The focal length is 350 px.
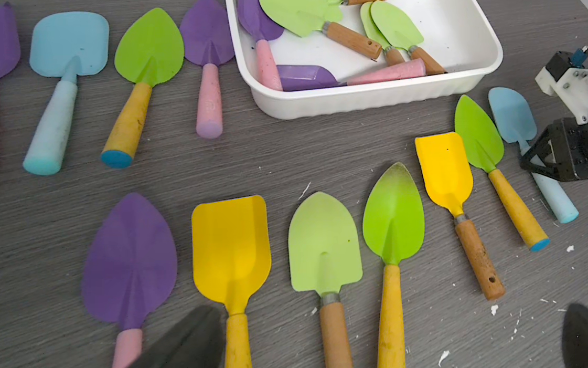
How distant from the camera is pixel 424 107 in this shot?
0.465 meters

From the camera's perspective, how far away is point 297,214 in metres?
0.395

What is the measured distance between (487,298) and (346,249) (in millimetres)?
154

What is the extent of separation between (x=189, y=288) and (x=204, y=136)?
0.464 feet

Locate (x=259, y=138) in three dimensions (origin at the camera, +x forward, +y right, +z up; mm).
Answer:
(437, -36, 52)

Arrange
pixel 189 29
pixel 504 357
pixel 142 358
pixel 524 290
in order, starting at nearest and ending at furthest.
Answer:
1. pixel 142 358
2. pixel 504 357
3. pixel 524 290
4. pixel 189 29

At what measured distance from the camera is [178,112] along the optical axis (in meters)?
0.448

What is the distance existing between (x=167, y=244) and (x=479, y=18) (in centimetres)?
46.7

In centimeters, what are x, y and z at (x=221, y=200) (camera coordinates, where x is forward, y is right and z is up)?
(40.6, -7.0, -1.3)

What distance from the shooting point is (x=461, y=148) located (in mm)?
418

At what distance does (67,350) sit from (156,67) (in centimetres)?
27.7

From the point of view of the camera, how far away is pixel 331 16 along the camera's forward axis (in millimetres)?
502

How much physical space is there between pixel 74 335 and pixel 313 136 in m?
0.268

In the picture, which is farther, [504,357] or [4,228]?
[4,228]

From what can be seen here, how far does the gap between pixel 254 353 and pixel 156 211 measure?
156 mm

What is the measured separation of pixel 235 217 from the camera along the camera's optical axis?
377 mm

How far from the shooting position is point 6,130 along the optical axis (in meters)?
0.432

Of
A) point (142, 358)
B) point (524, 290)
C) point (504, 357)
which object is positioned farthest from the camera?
point (524, 290)

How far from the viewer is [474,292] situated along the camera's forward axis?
1.211 feet

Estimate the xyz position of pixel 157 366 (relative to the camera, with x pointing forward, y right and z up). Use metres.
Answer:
(0.087, -0.026, -0.034)

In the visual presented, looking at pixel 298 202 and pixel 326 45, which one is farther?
pixel 326 45

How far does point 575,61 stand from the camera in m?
0.331

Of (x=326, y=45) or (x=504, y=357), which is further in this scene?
(x=326, y=45)
